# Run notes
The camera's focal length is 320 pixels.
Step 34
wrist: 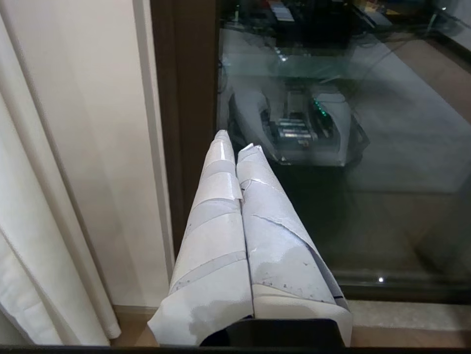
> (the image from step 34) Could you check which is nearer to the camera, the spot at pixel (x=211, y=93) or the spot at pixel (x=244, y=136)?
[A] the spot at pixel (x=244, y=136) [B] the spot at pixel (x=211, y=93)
[B]
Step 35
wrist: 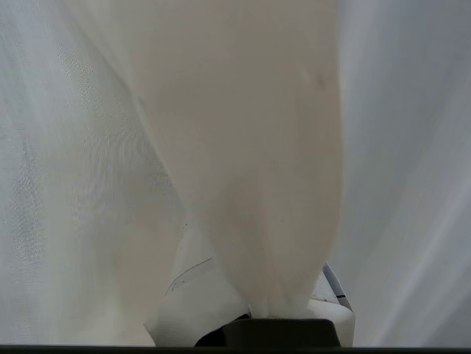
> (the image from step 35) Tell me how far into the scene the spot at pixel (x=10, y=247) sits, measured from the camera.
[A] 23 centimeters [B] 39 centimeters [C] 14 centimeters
[B]
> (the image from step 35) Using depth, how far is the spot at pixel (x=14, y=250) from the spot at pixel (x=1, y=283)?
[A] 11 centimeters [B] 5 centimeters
[B]
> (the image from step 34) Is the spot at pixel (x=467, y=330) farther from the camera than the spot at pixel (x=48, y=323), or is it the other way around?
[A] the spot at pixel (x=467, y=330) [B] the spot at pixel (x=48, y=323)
[A]
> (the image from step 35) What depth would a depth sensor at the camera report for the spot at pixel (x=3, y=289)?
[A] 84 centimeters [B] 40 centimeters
[B]
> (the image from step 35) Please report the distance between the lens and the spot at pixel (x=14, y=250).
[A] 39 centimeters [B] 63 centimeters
[A]
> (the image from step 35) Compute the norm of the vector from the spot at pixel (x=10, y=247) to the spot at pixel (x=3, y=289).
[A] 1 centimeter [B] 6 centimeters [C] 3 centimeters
[B]
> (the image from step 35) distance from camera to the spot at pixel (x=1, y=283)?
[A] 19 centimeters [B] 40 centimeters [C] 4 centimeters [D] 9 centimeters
[B]
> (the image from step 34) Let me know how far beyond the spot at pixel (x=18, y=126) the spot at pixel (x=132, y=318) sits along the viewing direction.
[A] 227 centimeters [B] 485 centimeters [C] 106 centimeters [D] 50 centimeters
[D]
